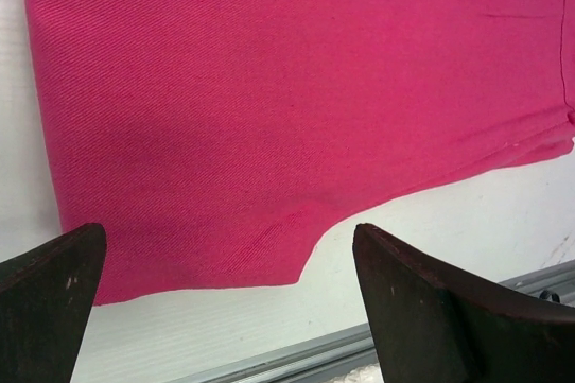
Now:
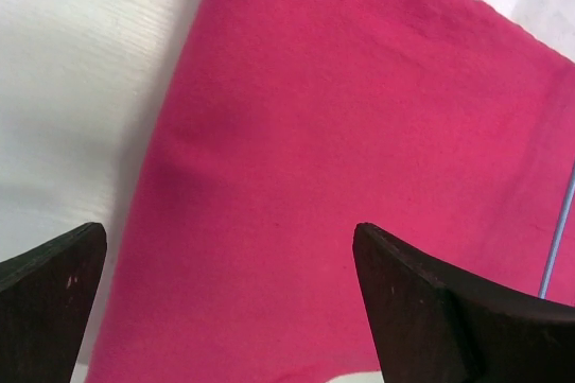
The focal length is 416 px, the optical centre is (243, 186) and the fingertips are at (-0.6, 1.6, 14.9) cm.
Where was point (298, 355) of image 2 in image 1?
[277, 203]
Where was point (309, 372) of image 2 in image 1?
[296, 219]
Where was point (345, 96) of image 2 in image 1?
out of view
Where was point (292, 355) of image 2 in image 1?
[270, 205]
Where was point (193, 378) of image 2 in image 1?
[170, 244]
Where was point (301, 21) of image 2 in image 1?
out of view
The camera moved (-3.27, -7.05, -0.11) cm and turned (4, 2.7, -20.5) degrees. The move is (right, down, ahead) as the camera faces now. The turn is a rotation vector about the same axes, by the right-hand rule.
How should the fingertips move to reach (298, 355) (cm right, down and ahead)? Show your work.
Match in image 1: (277, 203)
Lens distortion: small
Corrected for the turn = (277, 203) rotated by (-4, -2.7, 20.5) degrees = (245, 239)
Parallax in y = 239 - 355 = -116 px
Pixels from centre = 239 - 186 = 53 px
Depth = (focal length × move down - pixels from centre × move ahead) / parallax = (416 × (-7.05) - 53 × (-0.11)) / (-116) = (-2932.8 - (-5.83)) / (-116) = -2926.97 / (-116) = 25.2 cm
Right of the camera ≈ 3.3 cm
Down from the camera ≈ 10.4 cm
From the fingertips = (right, down, depth) - fingertips = (3.3, 10.4, 25.2) - (-0.6, 1.6, 14.9) = (3.9, 8.8, 10.3) cm
Between the fingers? no
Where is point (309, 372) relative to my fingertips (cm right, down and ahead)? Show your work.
Match in image 1: (296, 219)
Lens distortion: small
Corrected for the turn = (296, 219) rotated by (-4, -2.7, 20.5) degrees = (257, 261)
Parallax in y = 261 - 372 = -111 px
Pixels from centre = 261 - 186 = 75 px
Depth = (focal length × move down - pixels from centre × move ahead) / parallax = (416 × (-7.05) - 75 × (-0.11)) / (-111) = (-2932.8 - (-8.25)) / (-111) = -2924.55 / (-111) = 26.3 cm
Right of the camera = (x - centre x) × depth / focal length = (309 - 243) × 26.3 / 416 = 4.2 cm
Down from the camera = (y - centre y) × depth / focal length = (372 - 186) × 26.3 / 416 = 11.8 cm
From the fingertips = (right, down, depth) - fingertips = (4.2, 11.8, 26.3) - (-0.6, 1.6, 14.9) = (4.8, 10.2, 11.4) cm
Between the fingers? no
